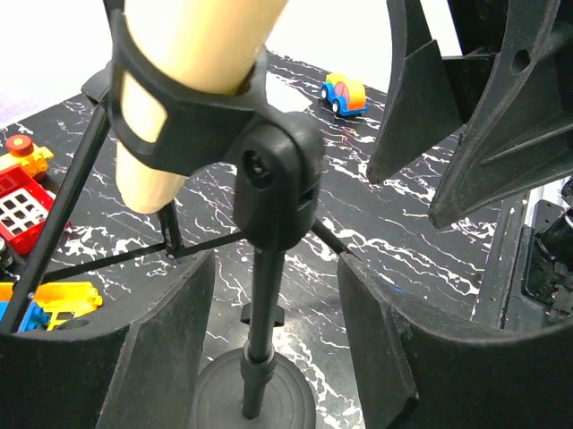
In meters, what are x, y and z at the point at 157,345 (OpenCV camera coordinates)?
(-0.029, 0.030, 0.082)

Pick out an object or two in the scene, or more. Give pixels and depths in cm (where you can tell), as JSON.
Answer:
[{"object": "small black mic stand", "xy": [261, 296]}, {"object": "toy car", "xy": [342, 94], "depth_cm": 62.9}, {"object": "cream microphone", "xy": [190, 49], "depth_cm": 8.3}]

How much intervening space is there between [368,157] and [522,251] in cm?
25.6

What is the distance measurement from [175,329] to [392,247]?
0.400 m

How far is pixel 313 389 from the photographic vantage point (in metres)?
0.332

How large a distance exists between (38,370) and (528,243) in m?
0.576

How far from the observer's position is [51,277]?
0.270 metres

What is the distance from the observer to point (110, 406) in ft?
0.211

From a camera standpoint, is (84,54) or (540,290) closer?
(540,290)

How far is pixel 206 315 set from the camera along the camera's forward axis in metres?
0.137

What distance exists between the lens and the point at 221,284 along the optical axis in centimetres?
39.6

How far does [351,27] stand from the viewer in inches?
27.79

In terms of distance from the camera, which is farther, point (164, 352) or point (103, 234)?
point (103, 234)

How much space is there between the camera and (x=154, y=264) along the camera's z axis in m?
0.404

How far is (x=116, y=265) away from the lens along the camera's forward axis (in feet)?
1.305

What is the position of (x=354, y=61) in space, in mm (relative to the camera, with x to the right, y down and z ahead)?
(159, -332, 740)

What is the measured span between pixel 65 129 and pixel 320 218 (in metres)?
0.426

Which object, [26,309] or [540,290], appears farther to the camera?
[540,290]
